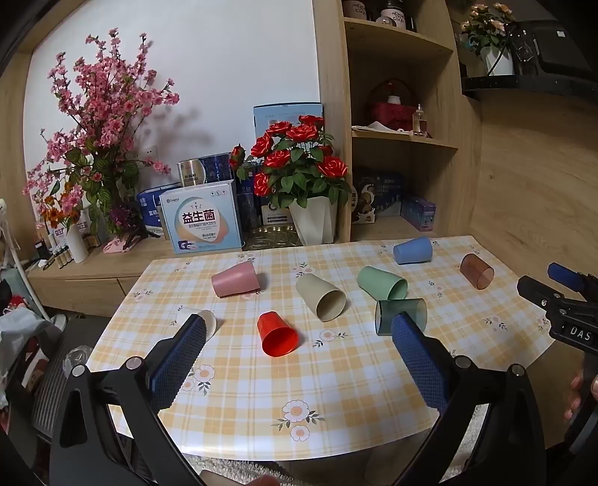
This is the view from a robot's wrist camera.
From the viewpoint of this photo, pixel x=145, y=346 is 37.6 cm away.
distance from pixel x=378, y=425 to the checked tablecloth near x=336, y=393 is roughly 8.7 cm
In the real scene, pixel x=157, y=195 and pixel x=444, y=108 are separated by 123.2 cm, point to point.
The distance from the camera to pixel x=157, y=195 exceeds that to pixel x=267, y=315 by 47.0 cm.
The checked tablecloth near x=336, y=393 sits 30.4 cm from the camera.
Pixel x=467, y=329 lies at roughly 36.9 cm from the camera.
